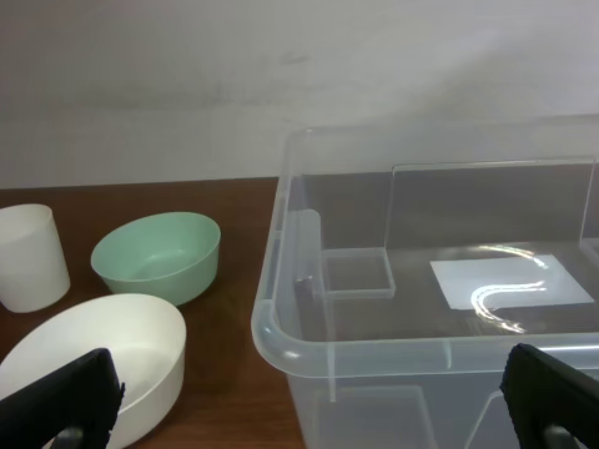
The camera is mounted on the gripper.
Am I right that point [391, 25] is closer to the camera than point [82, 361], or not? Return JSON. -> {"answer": false}
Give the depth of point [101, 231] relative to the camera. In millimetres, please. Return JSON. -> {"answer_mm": 522}
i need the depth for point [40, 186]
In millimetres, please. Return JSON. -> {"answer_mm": 668}
